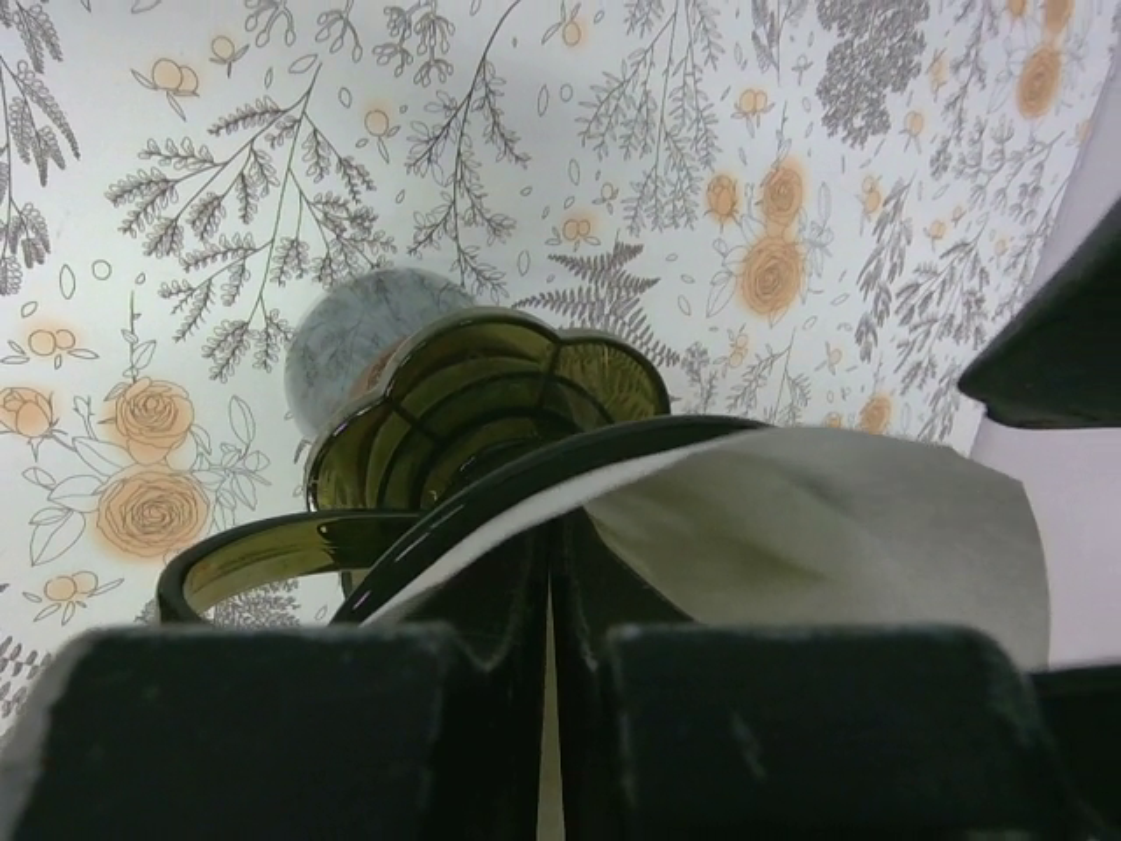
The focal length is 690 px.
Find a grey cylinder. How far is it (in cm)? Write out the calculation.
Pixel: (352, 342)
Edge pixels: (286, 396), (428, 274)
Size in pixels = sqrt((428 - 286)^2 + (396 - 274)^2) = 187 px
True size: about 7.6 cm
Depth = focal length * true size / size in pixels = 690 * 7.6 / 187 = 28.0 cm
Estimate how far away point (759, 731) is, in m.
0.031
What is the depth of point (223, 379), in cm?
26.5
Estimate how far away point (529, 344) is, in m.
0.158
